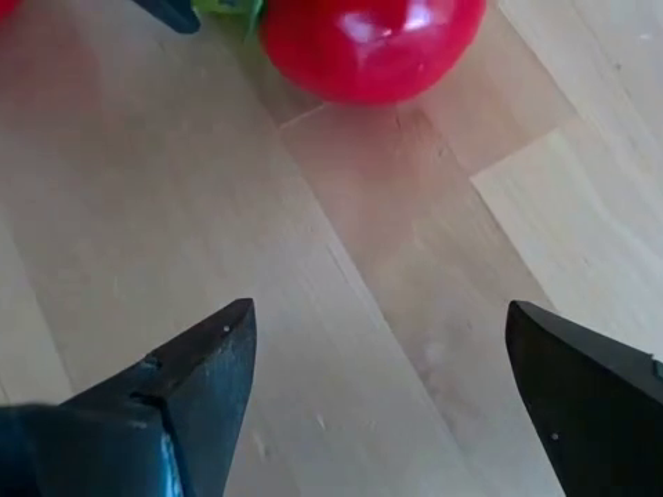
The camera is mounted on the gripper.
Need depth of the spot at pixel <386, 303> from the camera.
1: 5.5 inches
2: 11.5 inches
1
If you measured straight from the spot at pixel <87, 289> to the spot at pixel <386, 303> with a ruler, what would you get?
1: 3.7 inches
2: 17.6 inches
3: 6.2 inches
4: 10.5 inches
1
How far off is the spot at pixel <312, 276> from whoever took this picture?
1: 3.5 inches
2: 5.6 inches
2
camera to the spot at pixel <622, 49> distance pls
1: 3.3 inches
2: 11.8 inches
3: 22.2 inches
4: 6.3 inches
4
How much distance separates the camera from the spot at pixel <17, 354>?
1: 10.4 inches
2: 5.5 inches
2
depth from camera for the spot at pixel <87, 289>
1: 5.7 inches
2: 2.6 inches
3: 1.2 inches
1
